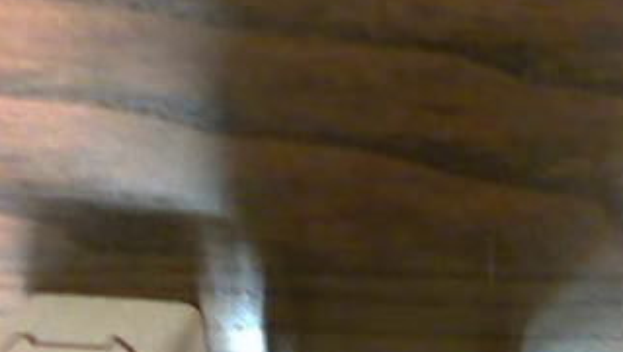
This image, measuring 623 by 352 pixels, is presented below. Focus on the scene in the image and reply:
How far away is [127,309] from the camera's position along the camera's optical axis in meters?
0.099

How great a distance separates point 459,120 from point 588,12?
0.021 metres

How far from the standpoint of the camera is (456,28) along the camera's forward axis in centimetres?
8.1

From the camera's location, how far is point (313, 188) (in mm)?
91

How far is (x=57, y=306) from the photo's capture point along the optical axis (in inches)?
3.96

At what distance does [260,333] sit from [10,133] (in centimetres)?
4.7

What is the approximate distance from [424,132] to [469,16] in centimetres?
1.6

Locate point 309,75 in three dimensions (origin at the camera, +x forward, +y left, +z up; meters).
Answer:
(0.086, 0.000, 0.013)

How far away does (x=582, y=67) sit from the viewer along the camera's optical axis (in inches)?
3.13

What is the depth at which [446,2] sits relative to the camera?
80 millimetres

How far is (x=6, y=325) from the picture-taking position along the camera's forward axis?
9.6 cm

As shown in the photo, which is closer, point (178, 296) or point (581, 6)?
point (581, 6)

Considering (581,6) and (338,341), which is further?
(338,341)

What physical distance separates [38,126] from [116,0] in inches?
0.87

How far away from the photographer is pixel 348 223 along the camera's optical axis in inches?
3.62

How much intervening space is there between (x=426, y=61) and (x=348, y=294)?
0.037m

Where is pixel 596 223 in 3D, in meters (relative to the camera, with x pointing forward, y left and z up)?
(0.086, -0.040, -0.007)

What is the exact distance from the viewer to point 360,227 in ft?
0.301

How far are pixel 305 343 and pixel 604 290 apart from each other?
46 millimetres

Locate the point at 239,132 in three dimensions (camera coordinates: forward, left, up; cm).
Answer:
(9.0, 1.0, 0.6)
